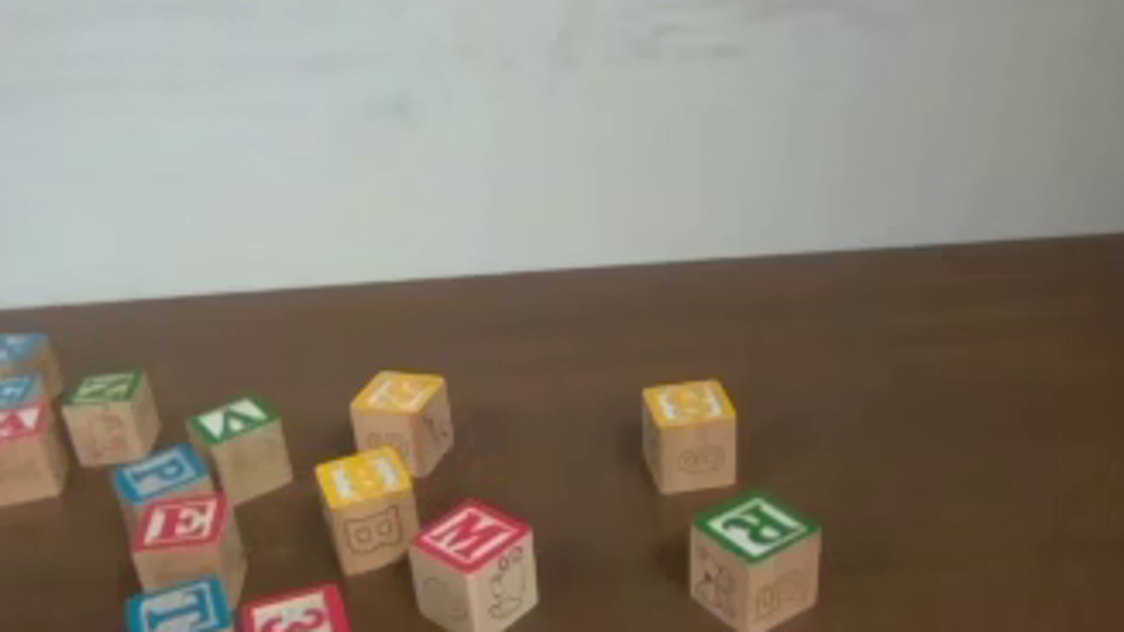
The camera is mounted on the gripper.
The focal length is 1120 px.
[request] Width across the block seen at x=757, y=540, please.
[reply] 46 mm
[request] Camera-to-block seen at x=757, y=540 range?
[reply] 346 mm
